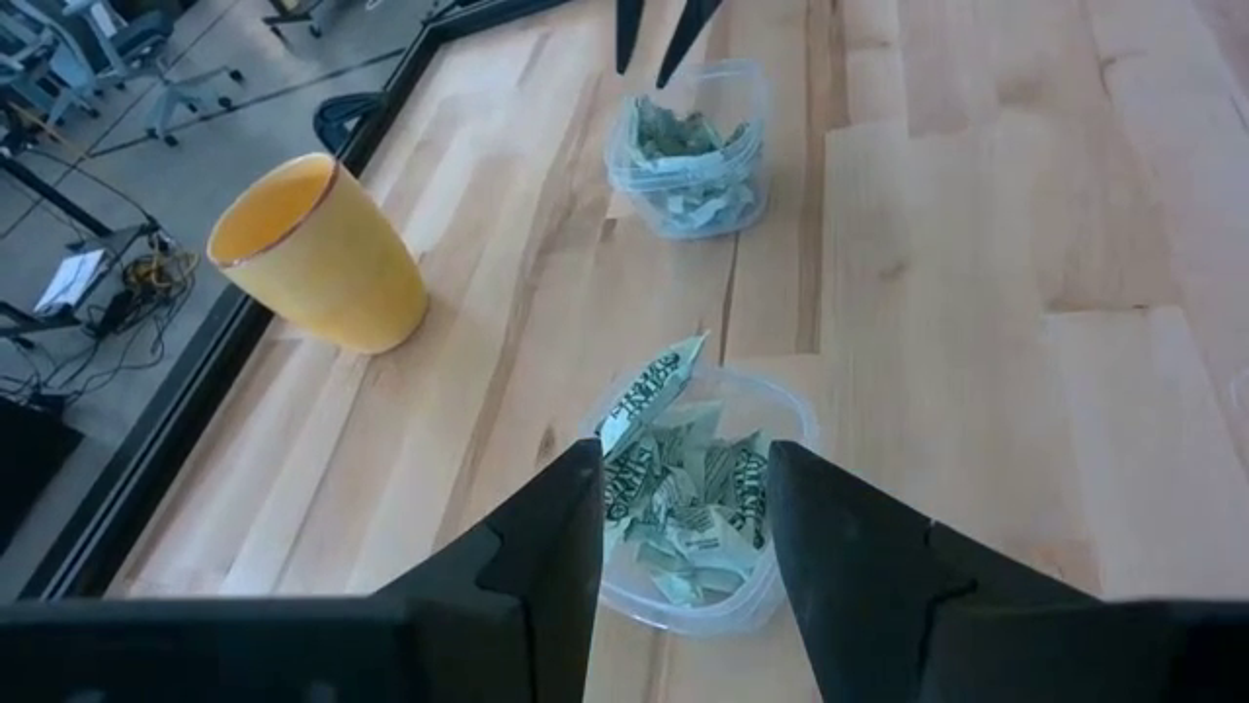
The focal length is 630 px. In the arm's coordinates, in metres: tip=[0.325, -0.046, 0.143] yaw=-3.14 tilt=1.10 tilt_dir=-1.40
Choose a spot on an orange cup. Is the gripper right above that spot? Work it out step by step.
Orange cup: pixel (305, 245)
Going straight down, the gripper lands at: (790, 680)
Gap right in the picture ~ -0.203 m
Gap up in the picture ~ 0.196 m
Picture right, in the arm's axes = (cos(yaw), sin(yaw)) = (cos(-3.14), sin(-3.14)) = (-1.000, -0.002)
Picture up, in the arm's axes = (-sin(yaw), cos(yaw)) = (0.002, -1.000)
Move = gap right * picture right + gap up * picture up = -0.203 * (-1.000, -0.002) + 0.196 * (0.002, -1.000) = (0.203, -0.196) m
Target = tip + move = (0.325, -0.046) + (0.203, -0.196) = (0.528, -0.242) m
Length of the move = sqrt(0.203**2 + (-0.196)**2) = 0.282 m
Lined up (within 0.02 m)? 0.282 >= 0.02, so no
